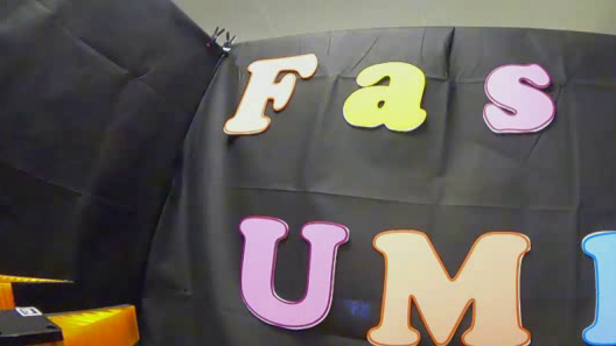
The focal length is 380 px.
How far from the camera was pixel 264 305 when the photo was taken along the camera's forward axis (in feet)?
2.902

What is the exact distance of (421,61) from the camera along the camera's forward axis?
1.018 meters

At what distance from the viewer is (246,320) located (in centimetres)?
88.0

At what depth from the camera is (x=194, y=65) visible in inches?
49.76

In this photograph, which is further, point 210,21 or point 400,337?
point 210,21

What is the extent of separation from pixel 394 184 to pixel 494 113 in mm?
325

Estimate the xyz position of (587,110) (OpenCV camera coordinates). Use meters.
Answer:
(0.683, -0.208, 0.774)

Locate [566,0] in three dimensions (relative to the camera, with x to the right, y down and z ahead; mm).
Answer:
(1585, -1421, 1934)

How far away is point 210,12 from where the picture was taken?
2570 millimetres

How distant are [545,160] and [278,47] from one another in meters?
0.925

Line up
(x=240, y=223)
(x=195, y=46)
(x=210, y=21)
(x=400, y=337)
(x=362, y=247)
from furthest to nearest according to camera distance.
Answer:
1. (x=210, y=21)
2. (x=195, y=46)
3. (x=240, y=223)
4. (x=362, y=247)
5. (x=400, y=337)

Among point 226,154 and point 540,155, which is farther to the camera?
point 226,154

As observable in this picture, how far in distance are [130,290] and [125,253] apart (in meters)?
0.120

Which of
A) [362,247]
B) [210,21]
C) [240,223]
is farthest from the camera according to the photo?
[210,21]

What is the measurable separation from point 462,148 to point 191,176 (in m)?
0.777

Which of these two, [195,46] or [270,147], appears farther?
[195,46]

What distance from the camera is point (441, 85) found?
3.142 feet

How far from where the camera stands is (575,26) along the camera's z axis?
6.982 ft

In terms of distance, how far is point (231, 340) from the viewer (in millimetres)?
882

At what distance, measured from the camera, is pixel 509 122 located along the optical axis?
2.766 feet

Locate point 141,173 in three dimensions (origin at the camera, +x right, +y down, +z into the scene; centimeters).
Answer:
(-51.2, -1.5, 108.3)

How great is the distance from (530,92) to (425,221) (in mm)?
480

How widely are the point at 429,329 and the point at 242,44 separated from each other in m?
1.188
